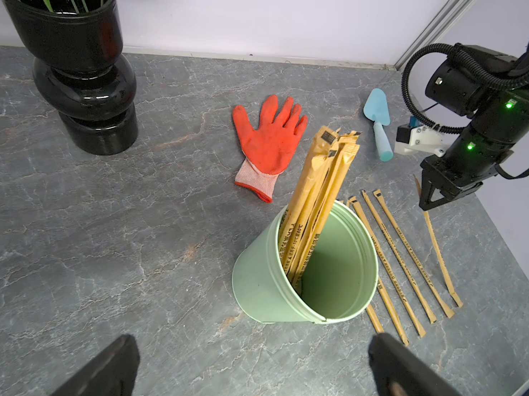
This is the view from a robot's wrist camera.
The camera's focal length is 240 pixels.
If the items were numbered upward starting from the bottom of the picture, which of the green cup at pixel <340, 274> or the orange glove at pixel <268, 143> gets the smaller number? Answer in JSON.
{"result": "the green cup"}
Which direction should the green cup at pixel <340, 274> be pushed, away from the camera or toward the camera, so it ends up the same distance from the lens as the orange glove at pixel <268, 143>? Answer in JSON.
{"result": "away from the camera"}
